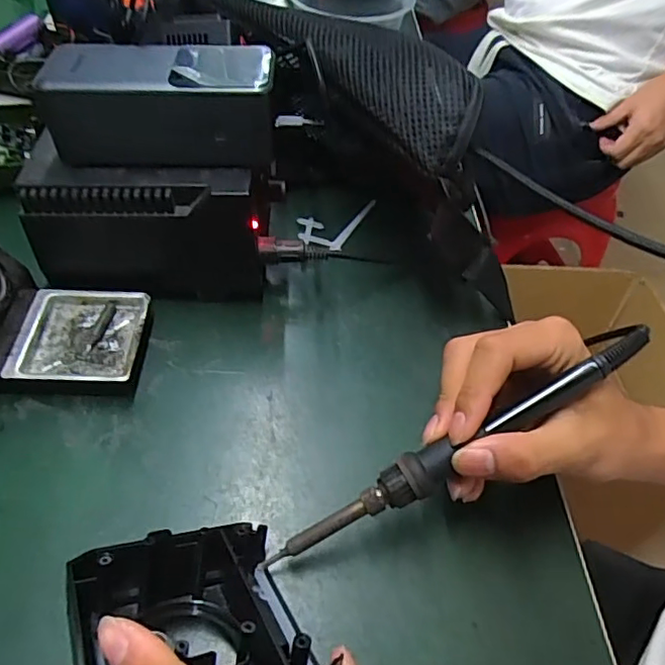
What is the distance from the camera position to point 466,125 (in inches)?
12.64

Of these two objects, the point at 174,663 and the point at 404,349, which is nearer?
the point at 174,663

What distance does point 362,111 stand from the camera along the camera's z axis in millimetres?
354

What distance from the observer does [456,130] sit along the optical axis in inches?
12.73

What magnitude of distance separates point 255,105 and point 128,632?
0.257 m

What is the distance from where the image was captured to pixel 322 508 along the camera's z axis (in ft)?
1.006

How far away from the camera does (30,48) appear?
54.1 cm

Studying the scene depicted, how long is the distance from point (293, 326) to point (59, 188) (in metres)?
0.164

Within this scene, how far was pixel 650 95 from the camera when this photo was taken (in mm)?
780

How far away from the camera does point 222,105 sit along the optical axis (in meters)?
0.312

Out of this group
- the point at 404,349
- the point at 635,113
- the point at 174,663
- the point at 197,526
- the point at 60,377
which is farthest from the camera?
the point at 635,113

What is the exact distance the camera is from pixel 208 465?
0.318 meters

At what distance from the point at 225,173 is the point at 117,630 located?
0.810 ft

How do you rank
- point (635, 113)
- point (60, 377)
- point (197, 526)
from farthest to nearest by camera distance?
point (635, 113), point (60, 377), point (197, 526)

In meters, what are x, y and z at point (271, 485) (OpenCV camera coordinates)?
(-0.034, 0.084, 0.314)

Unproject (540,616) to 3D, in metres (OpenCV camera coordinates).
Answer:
(0.100, 0.137, 0.276)

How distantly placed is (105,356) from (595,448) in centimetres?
27.8

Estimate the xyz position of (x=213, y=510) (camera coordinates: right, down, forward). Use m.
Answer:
(-0.063, 0.094, 0.302)

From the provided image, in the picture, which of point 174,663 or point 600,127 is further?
point 600,127

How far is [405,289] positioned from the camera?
41.5cm

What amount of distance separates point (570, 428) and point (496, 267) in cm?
13.8

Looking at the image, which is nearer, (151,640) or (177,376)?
(151,640)

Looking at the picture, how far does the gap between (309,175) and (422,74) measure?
15.3 centimetres
